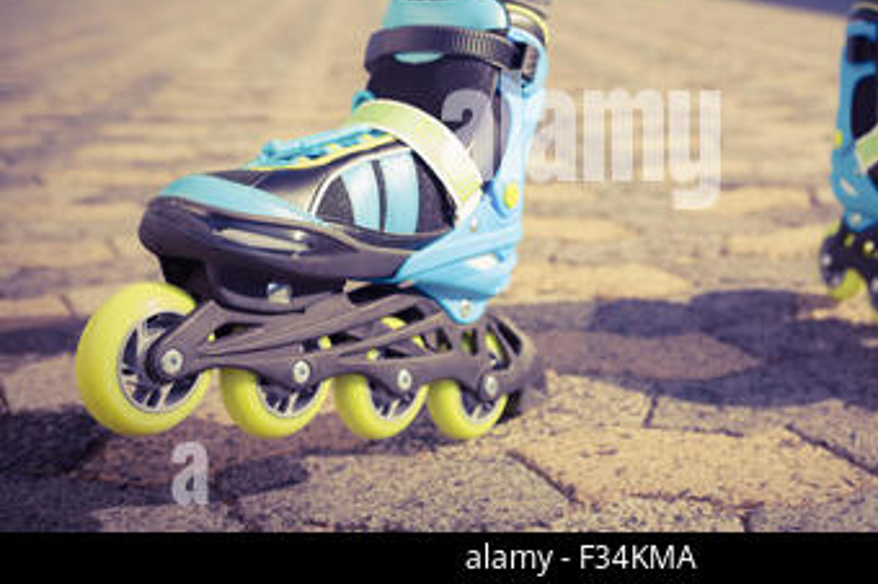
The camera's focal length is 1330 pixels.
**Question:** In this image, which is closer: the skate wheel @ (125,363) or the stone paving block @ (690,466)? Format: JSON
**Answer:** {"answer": "skate wheel"}

